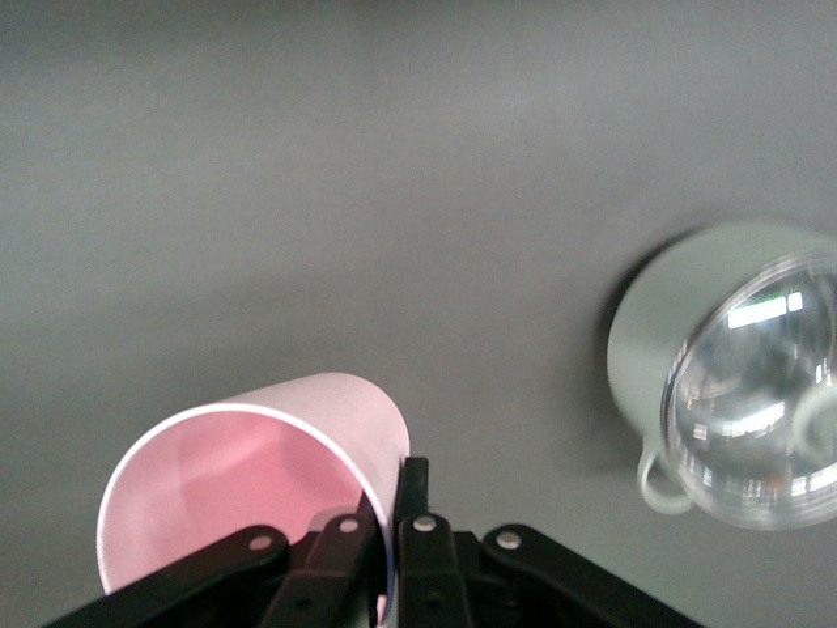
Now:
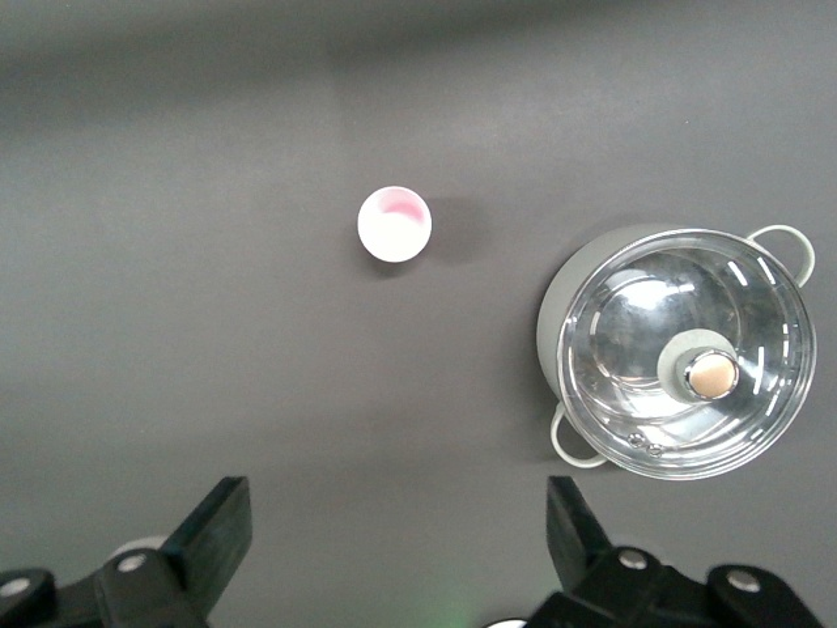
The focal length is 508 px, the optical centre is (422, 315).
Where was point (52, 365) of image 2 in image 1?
out of view
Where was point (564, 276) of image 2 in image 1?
[659, 287]
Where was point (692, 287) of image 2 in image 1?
[804, 299]
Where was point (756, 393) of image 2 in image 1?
out of view
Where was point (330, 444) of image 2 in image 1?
hidden
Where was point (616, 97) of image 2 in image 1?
[733, 49]
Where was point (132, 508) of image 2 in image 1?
hidden
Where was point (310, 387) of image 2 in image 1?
hidden
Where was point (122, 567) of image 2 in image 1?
on the gripper
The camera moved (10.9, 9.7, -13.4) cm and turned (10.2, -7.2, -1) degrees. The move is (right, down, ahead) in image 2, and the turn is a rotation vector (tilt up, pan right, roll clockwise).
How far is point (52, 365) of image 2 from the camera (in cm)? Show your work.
Match in image 1: out of view, so can't triangulate
Estimated depth ≈ 66.3 cm
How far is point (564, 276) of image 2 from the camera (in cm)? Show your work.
Match in image 1: (659, 287)
Lens distortion: small
Corrected for the turn = (659, 287) rotated by (-10.2, 7.2, 1) degrees = (744, 384)
Parallax in x = 744 - 564 = 180 px
Pixels from centre = 744 - 422 = 322 px
Depth = (focal length × move right - pixels from centre × move ahead) / parallax = (508 × 10.9 - 322 × (-13.4)) / 180 = (5537.2 - (-4314.8)) / 180 = 9852 / 180 = 54.7 cm
